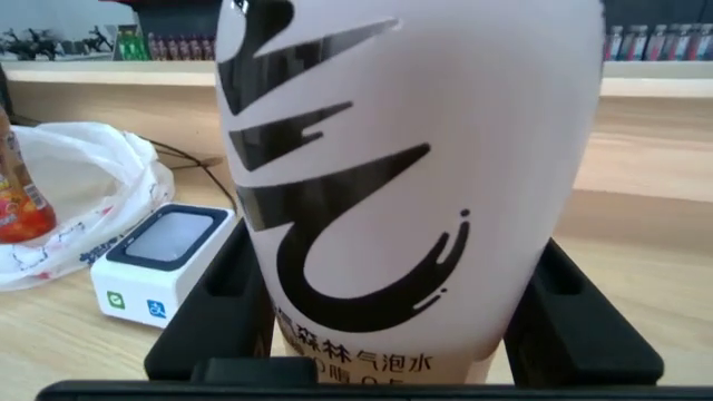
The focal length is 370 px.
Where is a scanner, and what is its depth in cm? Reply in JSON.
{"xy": [162, 277], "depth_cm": 31.2}
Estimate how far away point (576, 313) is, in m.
0.074
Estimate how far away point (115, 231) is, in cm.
43.6
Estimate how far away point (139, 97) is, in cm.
74.0
